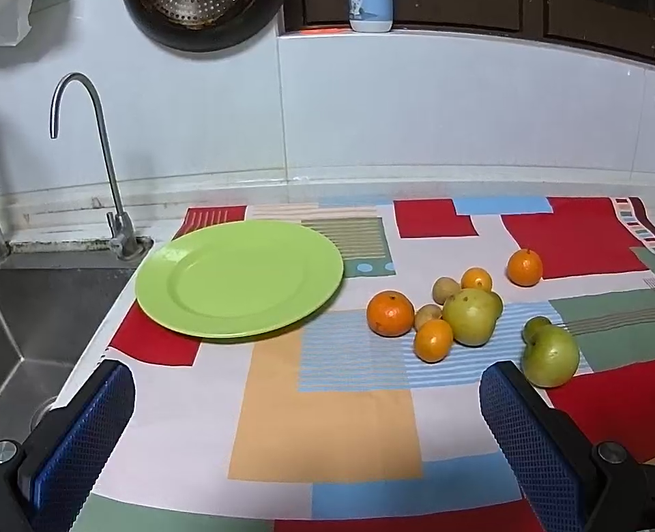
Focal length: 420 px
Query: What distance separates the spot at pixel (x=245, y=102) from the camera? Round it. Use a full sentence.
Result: From the viewpoint of this photo, the spot at pixel (x=245, y=102) is 53 centimetres away.
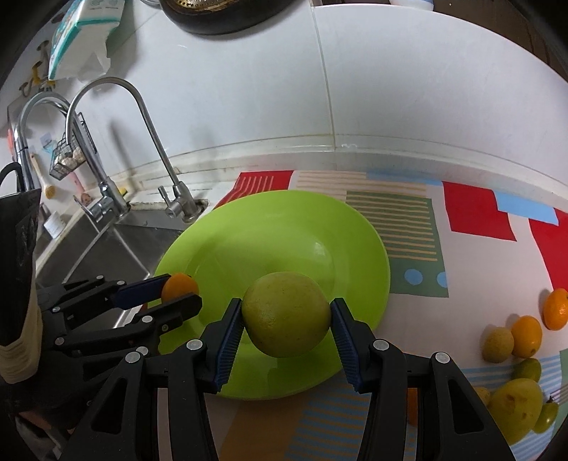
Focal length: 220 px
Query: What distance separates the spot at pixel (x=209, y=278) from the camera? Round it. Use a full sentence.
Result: From the viewpoint of this photo, the spot at pixel (x=209, y=278) is 20 centimetres away.
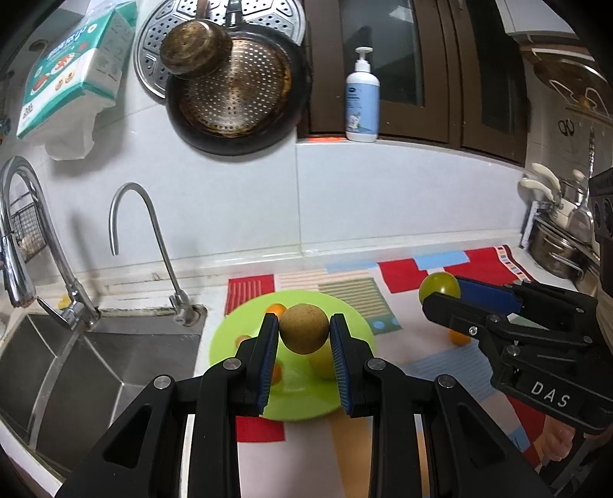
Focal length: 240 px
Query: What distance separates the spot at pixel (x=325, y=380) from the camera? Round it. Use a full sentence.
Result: From the viewpoint of this photo, the spot at pixel (x=325, y=380) is 26 centimetres away.
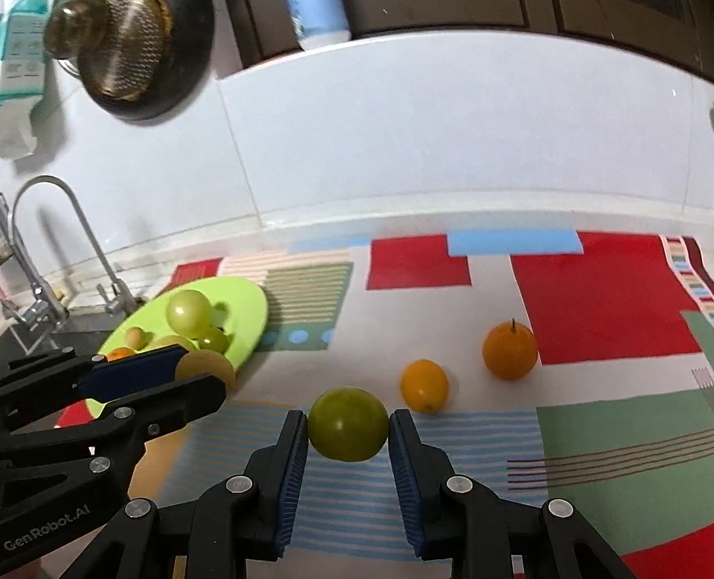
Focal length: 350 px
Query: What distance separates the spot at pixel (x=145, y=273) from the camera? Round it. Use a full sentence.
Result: From the viewpoint of this photo, the spot at pixel (x=145, y=273) is 50 centimetres away.
